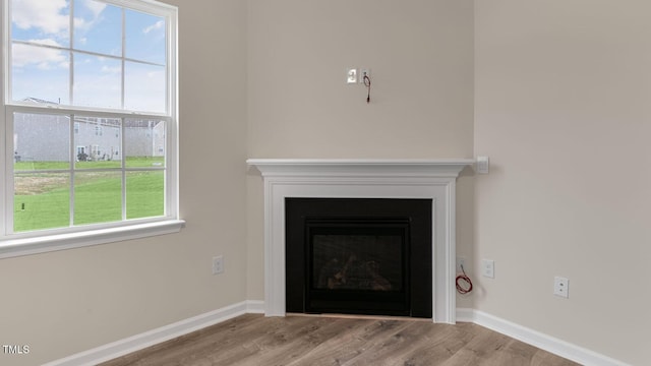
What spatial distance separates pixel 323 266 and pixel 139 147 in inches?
60.3

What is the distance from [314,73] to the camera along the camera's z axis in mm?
2781

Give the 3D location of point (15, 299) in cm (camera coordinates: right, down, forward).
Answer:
(-154, 58, 188)

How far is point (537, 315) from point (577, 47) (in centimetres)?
164

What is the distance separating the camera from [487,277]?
265 cm

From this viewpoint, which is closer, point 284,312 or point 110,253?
point 110,253

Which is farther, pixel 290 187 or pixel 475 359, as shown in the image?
pixel 290 187

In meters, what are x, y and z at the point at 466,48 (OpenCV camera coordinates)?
(1.00, -0.95, 2.67)

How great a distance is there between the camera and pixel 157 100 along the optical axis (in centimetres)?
249

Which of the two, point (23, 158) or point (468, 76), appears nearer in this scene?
point (23, 158)

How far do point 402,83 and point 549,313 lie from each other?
1.78 metres

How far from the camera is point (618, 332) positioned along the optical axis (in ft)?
6.74

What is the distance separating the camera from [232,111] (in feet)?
9.07

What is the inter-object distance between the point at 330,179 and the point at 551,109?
1.48 m

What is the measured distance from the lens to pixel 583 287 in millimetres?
2182

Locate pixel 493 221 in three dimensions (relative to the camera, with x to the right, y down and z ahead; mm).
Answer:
(1165, 264, 2609)

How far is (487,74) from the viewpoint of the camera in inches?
103

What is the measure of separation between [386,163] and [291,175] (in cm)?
69

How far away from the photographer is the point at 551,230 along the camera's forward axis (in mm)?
2322

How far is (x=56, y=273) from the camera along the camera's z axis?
2000mm

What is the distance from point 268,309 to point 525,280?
1.79 meters
